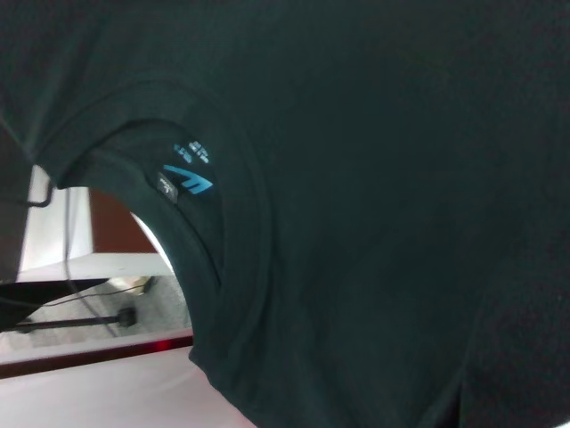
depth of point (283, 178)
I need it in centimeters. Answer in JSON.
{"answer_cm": 25.4}

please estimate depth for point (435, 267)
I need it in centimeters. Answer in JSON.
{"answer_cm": 21.7}

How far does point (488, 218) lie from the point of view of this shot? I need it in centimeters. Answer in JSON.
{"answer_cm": 21.1}

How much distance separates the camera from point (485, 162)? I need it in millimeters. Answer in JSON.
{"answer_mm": 213}

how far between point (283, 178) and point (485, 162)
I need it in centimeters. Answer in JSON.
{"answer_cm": 9.0}

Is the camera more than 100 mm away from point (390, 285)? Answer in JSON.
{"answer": true}

